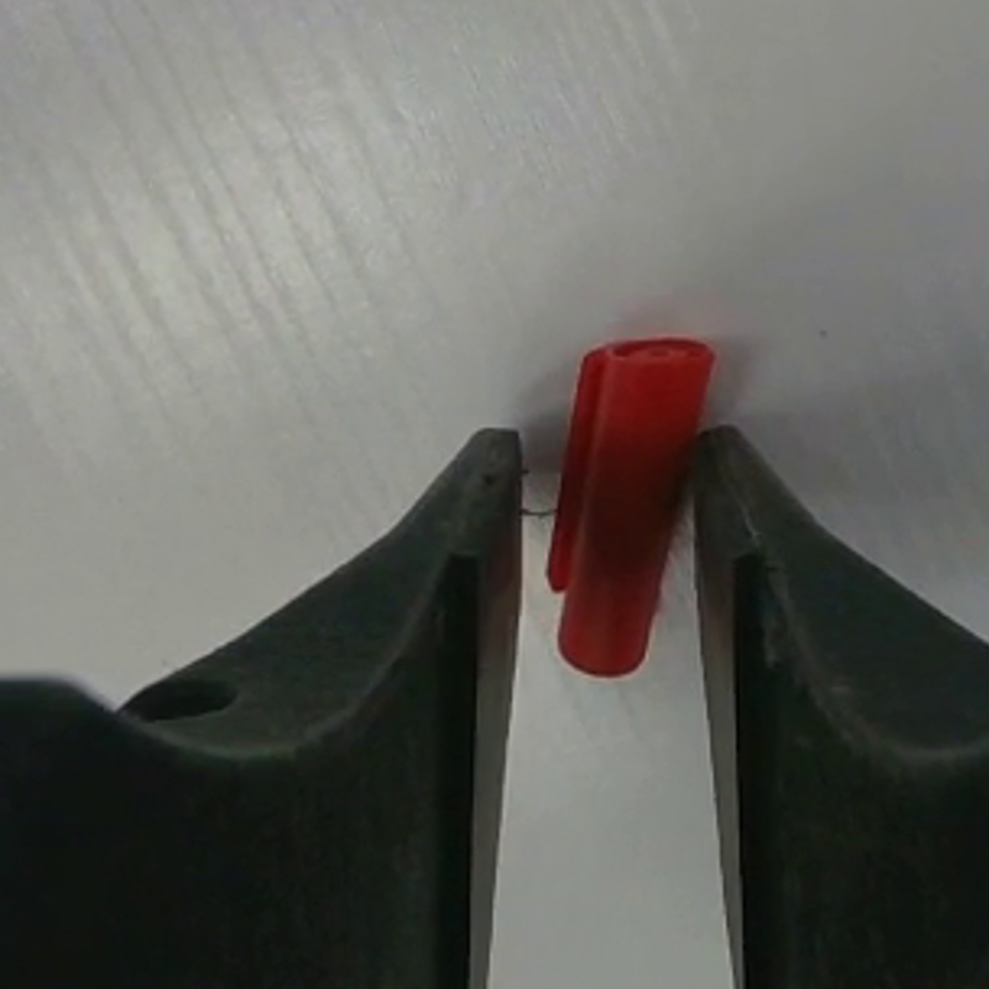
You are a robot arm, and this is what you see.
<question>Give the depth of the short red plastic cap near (637, 419) relative to the camera. In centimeters, please. No need to be exact.</question>
<answer>14 centimetres</answer>
<question>With the gripper opened to 2.5 centimetres, will the short red plastic cap near (637, 419) fit between the fingers? Reply YES or NO.</question>
<answer>YES</answer>
